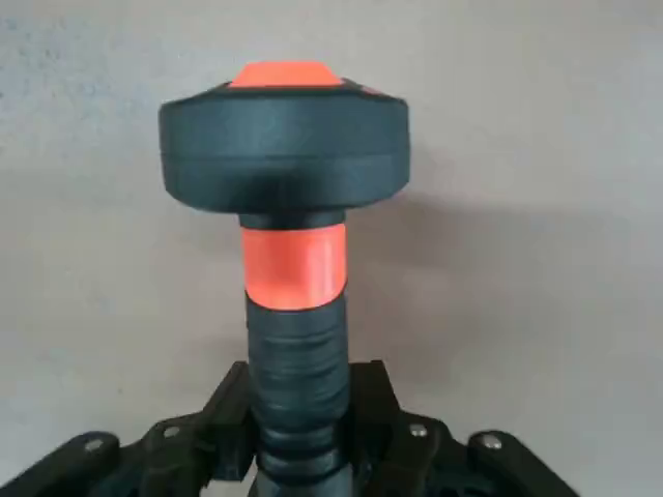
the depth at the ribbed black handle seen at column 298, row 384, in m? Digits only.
0.101
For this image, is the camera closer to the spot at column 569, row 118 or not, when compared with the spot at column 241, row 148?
no
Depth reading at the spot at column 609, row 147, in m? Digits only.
0.189
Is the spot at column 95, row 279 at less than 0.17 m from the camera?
no
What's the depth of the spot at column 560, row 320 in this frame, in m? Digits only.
0.209
